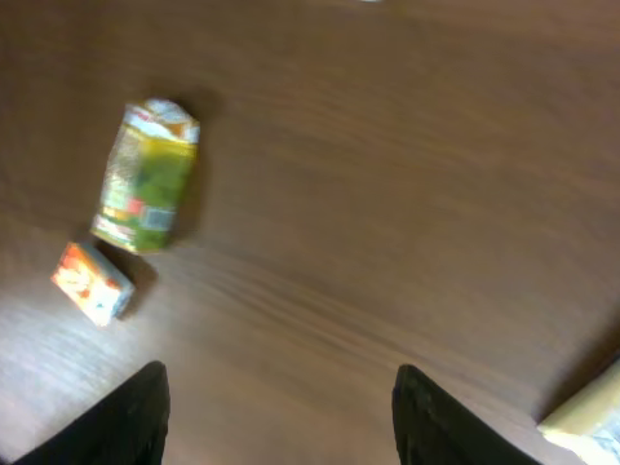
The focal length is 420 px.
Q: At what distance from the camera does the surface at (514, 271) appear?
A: 0.32 m.
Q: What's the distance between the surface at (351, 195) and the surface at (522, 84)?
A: 0.15 m.
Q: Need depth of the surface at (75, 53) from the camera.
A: 0.43 m.
